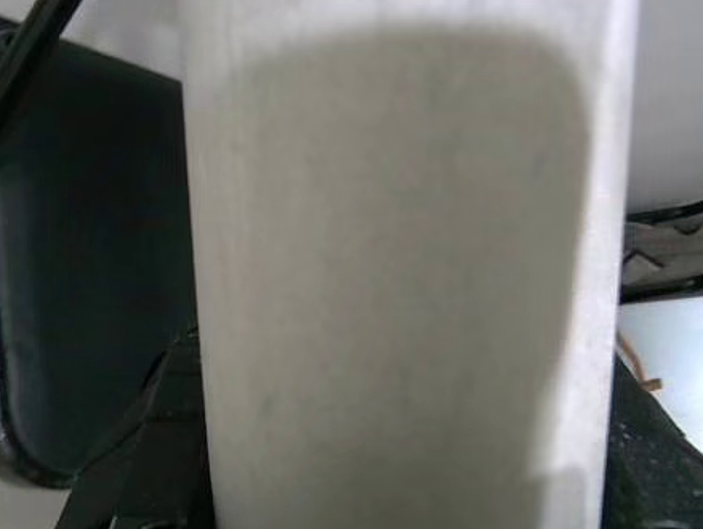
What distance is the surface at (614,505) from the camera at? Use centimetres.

6.5 cm

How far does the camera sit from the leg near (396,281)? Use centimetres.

5.6 cm

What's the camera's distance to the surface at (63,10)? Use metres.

0.388 m

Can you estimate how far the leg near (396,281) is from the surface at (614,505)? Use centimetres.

3.2 cm

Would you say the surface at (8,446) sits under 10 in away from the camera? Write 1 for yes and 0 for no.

0

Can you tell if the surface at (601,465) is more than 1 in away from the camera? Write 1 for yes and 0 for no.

1

